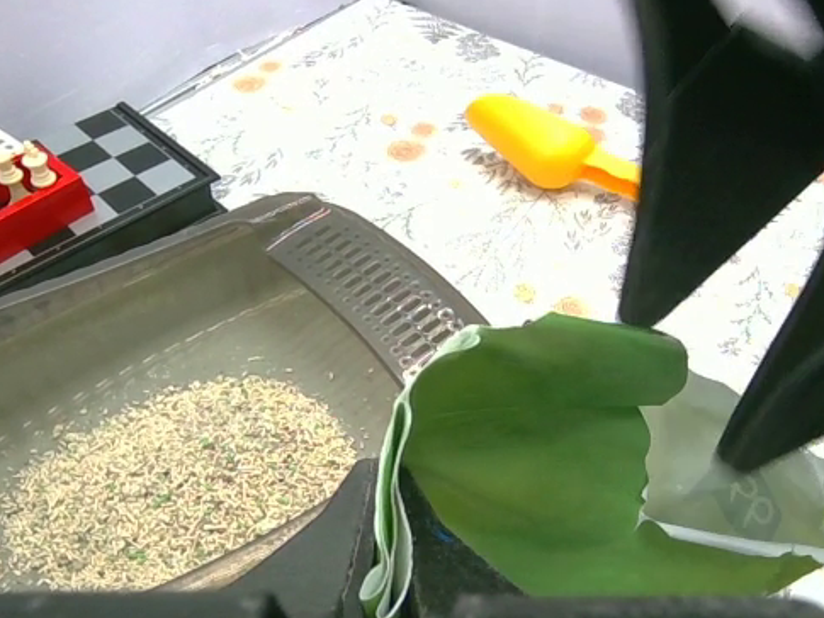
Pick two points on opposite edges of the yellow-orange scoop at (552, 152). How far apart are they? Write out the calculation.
Real span ≈ 5.7 cm
Endpoints: (537, 183), (568, 121)
Apparent span = sqrt((568 - 537)^2 + (183 - 121)^2) = 69 px
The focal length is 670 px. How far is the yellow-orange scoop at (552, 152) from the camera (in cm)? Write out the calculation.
Distance = focal length * real span / apparent span = 670 * 5.7 / 69 = 55.3 cm
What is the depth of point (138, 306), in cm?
45.0
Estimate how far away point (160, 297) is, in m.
0.455
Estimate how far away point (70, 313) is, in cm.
41.9
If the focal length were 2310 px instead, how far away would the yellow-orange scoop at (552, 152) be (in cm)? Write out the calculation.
Distance = focal length * real span / apparent span = 2310 * 5.7 / 69 = 190.8 cm
